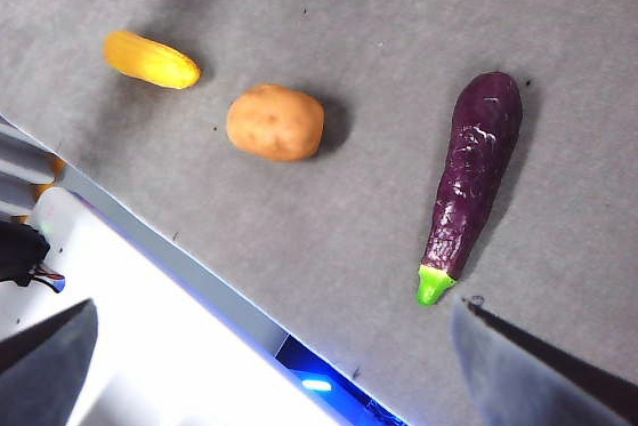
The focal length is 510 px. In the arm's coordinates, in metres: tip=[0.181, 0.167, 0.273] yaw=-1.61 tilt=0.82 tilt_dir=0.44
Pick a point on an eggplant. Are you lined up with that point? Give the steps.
Eggplant: at (486, 113)
Spot straight below the gripper: (445, 363)
Gap right in the picture ~ 0.049 m
Gap up in the picture ~ 0.158 m
Picture right, in the arm's axes = (cos(yaw), sin(yaw)) = (cos(-1.61), sin(-1.61)) = (-0.039, -0.999)
Picture up, in the arm's axes = (-sin(yaw), cos(yaw)) = (0.999, -0.039)
Move = gap right * picture right + gap up * picture up = 0.049 * (-0.039, -0.999) + 0.158 * (0.999, -0.039) = (0.156, -0.055) m
Target = tip + move = (0.181, 0.167) + (0.156, -0.055) = (0.337, 0.112) m
Distance to move = sqrt(0.156**2 + (-0.055)**2) = 0.165 m
Lined up (within 0.02 m)? 0.165 >= 0.02, so no
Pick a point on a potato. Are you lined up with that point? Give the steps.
Potato: at (274, 121)
Spot straight below the gripper: (445, 363)
Gap right in the picture ~ -0.106 m
Gap up in the picture ~ 0.183 m
Picture right, in the arm's axes = (cos(yaw), sin(yaw)) = (cos(-1.61), sin(-1.61)) = (-0.039, -0.999)
Picture up, in the arm's axes = (-sin(yaw), cos(yaw)) = (0.999, -0.039)
Move = gap right * picture right + gap up * picture up = -0.106 * (-0.039, -0.999) + 0.183 * (0.999, -0.039) = (0.187, 0.099) m
Target = tip + move = (0.181, 0.167) + (0.187, 0.099) = (0.368, 0.266) m
Distance to move = sqrt(0.187**2 + 0.099**2) = 0.212 m
Lined up (within 0.02 m)? 0.212 >= 0.02, so no
